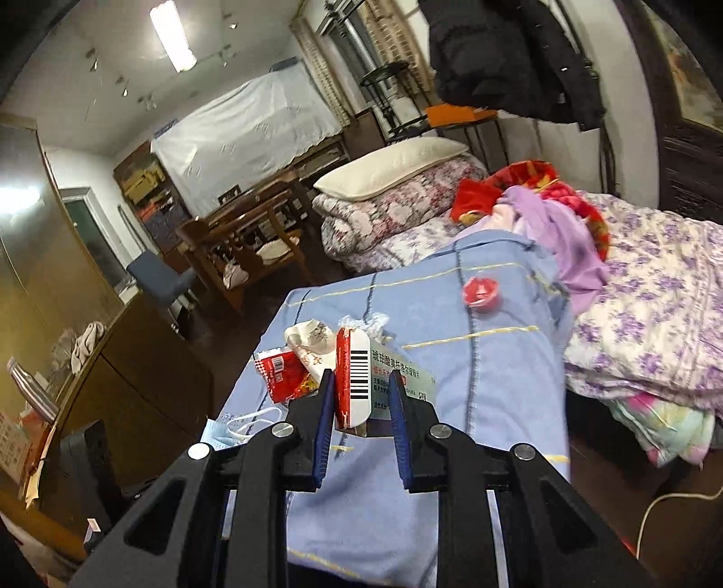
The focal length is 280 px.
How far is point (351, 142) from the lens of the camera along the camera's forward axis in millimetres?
2795

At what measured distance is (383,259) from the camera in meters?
1.013

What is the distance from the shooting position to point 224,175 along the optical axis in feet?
8.319

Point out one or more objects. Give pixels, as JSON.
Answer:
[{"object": "mask", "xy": [217, 430]}, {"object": "dark cabinet", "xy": [113, 371]}]

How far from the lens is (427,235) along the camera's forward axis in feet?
3.120

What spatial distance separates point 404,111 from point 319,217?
3.494 feet

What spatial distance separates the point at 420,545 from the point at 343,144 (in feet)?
11.634

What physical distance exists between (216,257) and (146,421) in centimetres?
92.5

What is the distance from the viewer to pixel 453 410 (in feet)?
0.851

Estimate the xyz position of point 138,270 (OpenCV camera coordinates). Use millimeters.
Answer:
(-2017, -338, 1875)

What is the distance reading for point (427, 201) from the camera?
3.564 feet

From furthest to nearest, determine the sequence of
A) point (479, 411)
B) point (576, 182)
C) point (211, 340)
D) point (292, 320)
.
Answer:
1. point (211, 340)
2. point (576, 182)
3. point (292, 320)
4. point (479, 411)

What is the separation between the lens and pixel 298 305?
580 millimetres

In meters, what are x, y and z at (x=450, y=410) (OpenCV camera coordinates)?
(0.089, 0.104, 0.260)

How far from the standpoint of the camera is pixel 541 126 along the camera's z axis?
0.905 metres

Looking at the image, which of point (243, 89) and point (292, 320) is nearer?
point (292, 320)

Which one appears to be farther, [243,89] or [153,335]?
[243,89]

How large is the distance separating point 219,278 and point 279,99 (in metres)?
2.576
